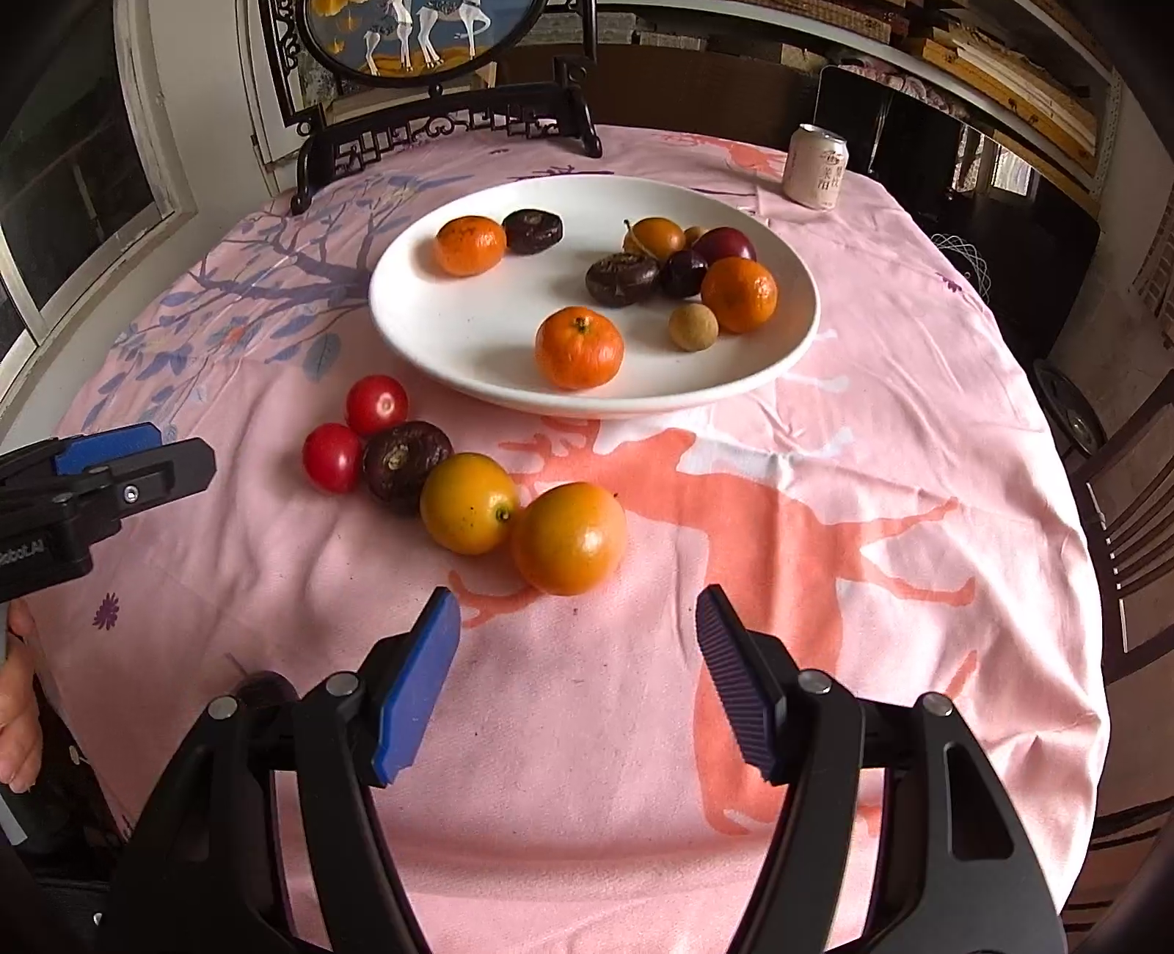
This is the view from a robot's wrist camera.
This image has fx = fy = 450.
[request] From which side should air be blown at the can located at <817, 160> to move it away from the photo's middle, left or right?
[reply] left
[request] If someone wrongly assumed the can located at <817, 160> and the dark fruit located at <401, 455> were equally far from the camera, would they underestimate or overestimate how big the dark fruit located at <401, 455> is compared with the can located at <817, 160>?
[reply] overestimate
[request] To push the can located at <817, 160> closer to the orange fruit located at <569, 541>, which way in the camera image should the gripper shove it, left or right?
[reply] left
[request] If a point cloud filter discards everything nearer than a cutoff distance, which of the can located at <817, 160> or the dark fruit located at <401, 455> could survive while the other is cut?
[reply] the can
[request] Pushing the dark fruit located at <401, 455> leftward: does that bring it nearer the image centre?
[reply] no
